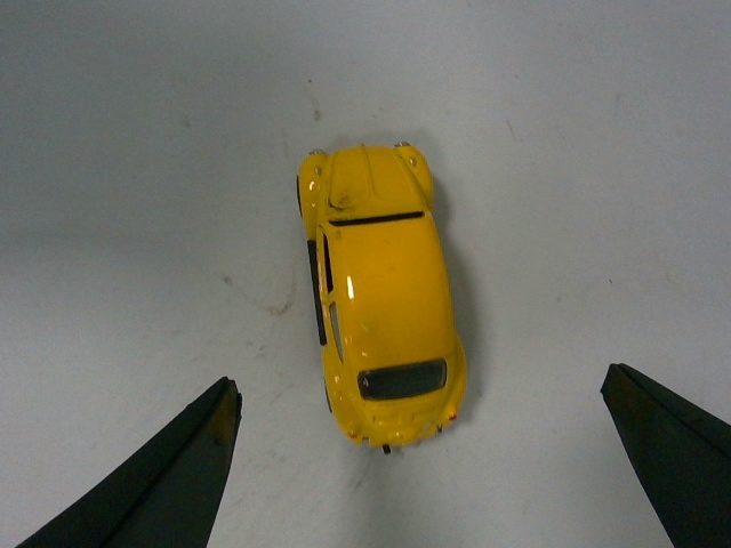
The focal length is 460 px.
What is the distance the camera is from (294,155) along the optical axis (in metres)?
0.18

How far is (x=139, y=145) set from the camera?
0.17 meters

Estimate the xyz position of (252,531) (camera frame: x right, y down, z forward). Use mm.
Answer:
(-37, 83, 149)

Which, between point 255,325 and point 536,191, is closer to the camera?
point 255,325

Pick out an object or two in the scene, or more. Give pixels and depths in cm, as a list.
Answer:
- yellow beetle toy [380,298]: 13.1 cm

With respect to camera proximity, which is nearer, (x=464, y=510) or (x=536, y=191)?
(x=464, y=510)

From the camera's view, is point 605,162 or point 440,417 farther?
point 605,162

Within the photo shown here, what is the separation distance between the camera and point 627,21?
232mm

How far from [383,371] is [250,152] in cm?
10.5

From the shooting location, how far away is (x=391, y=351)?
128 mm

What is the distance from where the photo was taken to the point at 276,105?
18.8 centimetres

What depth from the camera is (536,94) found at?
210 millimetres

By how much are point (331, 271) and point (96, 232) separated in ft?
0.31

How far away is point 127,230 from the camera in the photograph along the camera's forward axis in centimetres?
16.5

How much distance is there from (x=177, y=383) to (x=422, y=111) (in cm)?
14.8

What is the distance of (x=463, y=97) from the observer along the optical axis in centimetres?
20.4

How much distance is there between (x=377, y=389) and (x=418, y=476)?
52mm

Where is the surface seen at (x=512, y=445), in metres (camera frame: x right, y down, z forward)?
(0.054, 0.062, 0.167)
